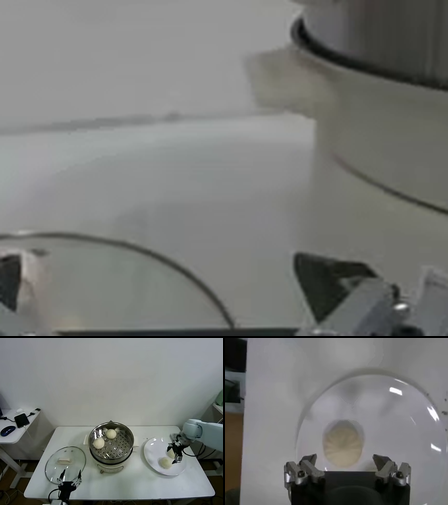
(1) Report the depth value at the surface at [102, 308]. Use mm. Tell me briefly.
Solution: The surface at [102, 308] sits about 403 millimeters away.
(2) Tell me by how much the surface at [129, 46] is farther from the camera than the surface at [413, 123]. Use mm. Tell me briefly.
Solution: About 359 millimeters further away.
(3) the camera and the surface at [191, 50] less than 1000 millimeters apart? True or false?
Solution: true
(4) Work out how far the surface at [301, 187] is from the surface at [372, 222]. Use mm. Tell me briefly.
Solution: Roughly 206 millimeters in a straight line.
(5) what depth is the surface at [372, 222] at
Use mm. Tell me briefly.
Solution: I'd say 351 millimeters.
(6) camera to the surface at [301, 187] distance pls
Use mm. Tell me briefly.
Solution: I'd estimate 556 millimeters.
